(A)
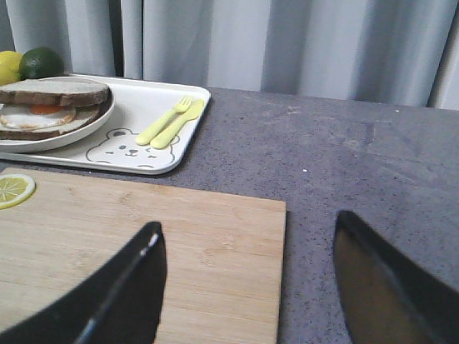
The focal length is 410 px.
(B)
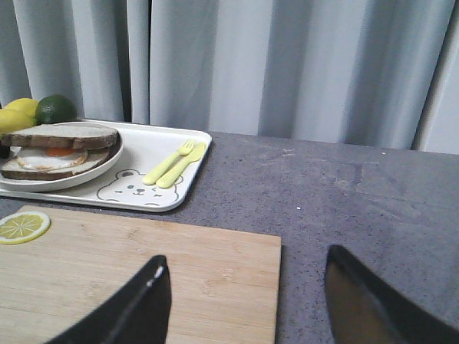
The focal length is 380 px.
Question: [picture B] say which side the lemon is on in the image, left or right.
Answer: left

